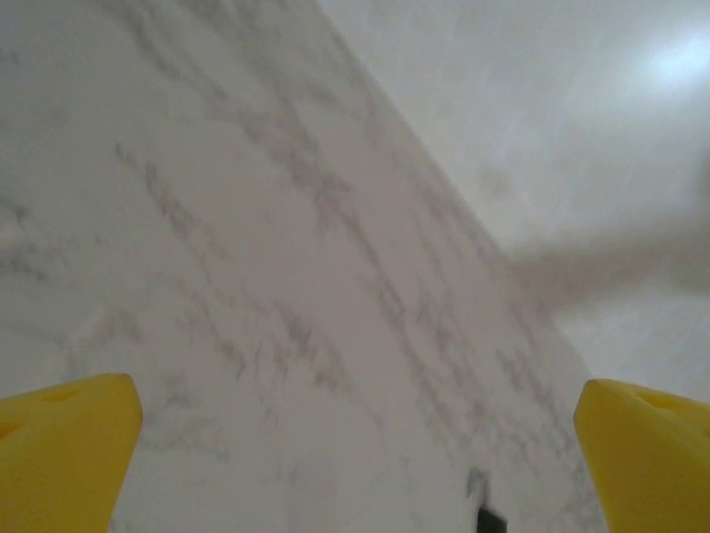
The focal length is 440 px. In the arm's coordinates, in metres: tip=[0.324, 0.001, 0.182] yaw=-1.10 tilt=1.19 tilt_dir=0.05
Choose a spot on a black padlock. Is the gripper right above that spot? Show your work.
Black padlock: at (488, 516)
Spot straight below the gripper: (96, 448)
Gap right in the picture ≈ 0.332 m
Gap up in the picture ≈ -0.032 m
Picture right, in the arm's axes = (cos(yaw), sin(yaw)) = (cos(-1.10), sin(-1.10)) = (0.454, -0.891)
Picture up, in the arm's axes = (-sin(yaw), cos(yaw)) = (0.891, 0.454)
Move = gap right * picture right + gap up * picture up = 0.332 * (0.454, -0.891) + (-0.032) * (0.891, 0.454) = (0.122, -0.310) m
Target = tip + move = (0.324, 0.001) + (0.122, -0.310) = (0.446, -0.309) m
Length of the move = sqrt(0.122^2 + (-0.310)^2) = 0.333 m
Lined up (within 0.02 m)? 0.333 >= 0.02, so no
